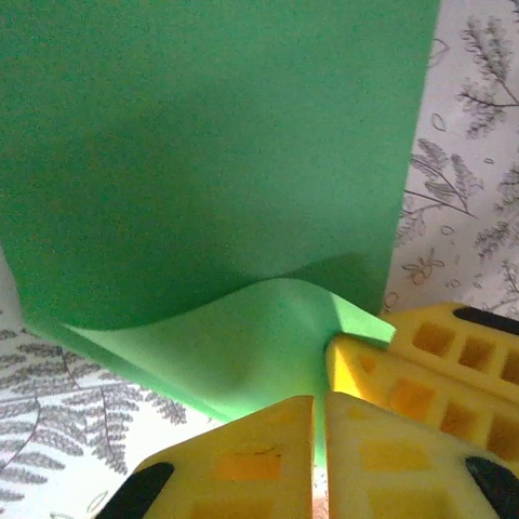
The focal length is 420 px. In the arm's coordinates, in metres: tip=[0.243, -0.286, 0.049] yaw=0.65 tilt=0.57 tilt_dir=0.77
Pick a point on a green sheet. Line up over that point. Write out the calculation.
Green sheet: pixel (199, 162)
Going straight down, the gripper lands at: (261, 350)
Offset right in the picture ≈ -0.010 m
Offset up in the picture ≈ 0.053 m
Picture right, in the arm's axes = (cos(yaw), sin(yaw)) = (cos(0.65), sin(0.65)) = (0.796, 0.605)
Picture up, in the arm's axes = (-sin(yaw), cos(yaw)) = (-0.605, 0.796)
Move = offset right × picture right + offset up × picture up = -0.010 × (0.796, 0.605) + 0.053 × (-0.605, 0.796) = (-0.040, 0.036) m
Target = tip + move = (0.243, -0.286) + (-0.040, 0.036) = (0.203, -0.250) m
Length of the move = √((-0.040)² + 0.036²) = 0.054 m
Lined up before moving (within 0.02 m)? 0.054 ≥ 0.02, so no
